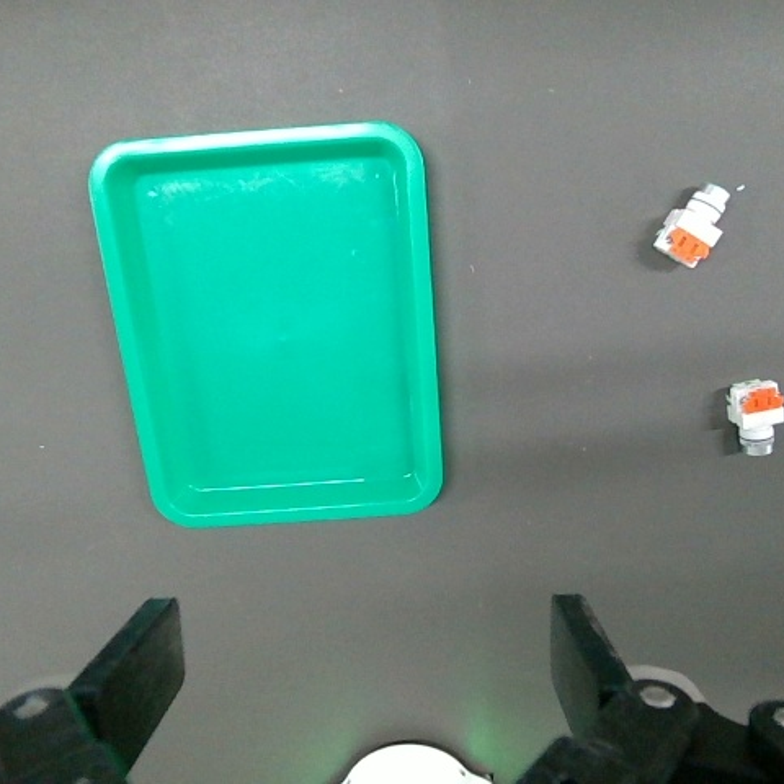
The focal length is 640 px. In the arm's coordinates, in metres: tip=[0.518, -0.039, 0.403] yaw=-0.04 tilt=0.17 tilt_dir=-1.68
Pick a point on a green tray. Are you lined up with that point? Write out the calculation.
Green tray: pixel (267, 252)
Where the gripper would land: (401, 353)
Error right in the image ≈ -0.111 m
Error up in the image ≈ 0.089 m
Image right, in the arm's axes = (cos(yaw), sin(yaw)) = (cos(-0.04), sin(-0.04)) = (0.999, -0.040)
Image up, in the arm's axes = (-sin(yaw), cos(yaw)) = (0.040, 0.999)
Move = error right × image right + error up × image up = -0.111 × (0.999, -0.040) + 0.089 × (0.040, 0.999) = (-0.107, 0.093) m
Target = tip + move = (0.518, -0.039) + (-0.107, 0.093) = (0.411, 0.054) m
Distance to move = √((-0.107)² + 0.093²) = 0.142 m
Lined up (within 0.02 m)? 0.142 ≥ 0.02, so no
